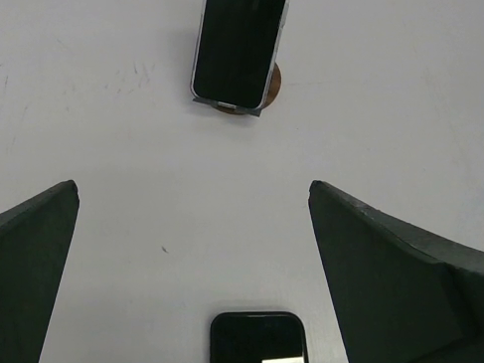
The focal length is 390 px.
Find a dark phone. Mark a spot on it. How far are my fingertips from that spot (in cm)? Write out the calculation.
Where the fingertips would meet: pixel (192, 190), depth ≈ 14.9 cm
Dark phone: pixel (248, 340), depth ≈ 30.4 cm
Forward = object depth - fingertip depth = 30.4 - 14.9 = 15.5 cm
Right of the fingertips ≈ 4.2 cm
Down from the fingertips ≈ 13.6 cm
Straight-line distance = √(forward² + right² + down²) = √(15.5² + 4.2² + 13.6²) = 21.0 cm
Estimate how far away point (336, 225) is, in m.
0.12
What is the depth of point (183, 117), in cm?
41.2
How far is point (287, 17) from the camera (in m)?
0.48
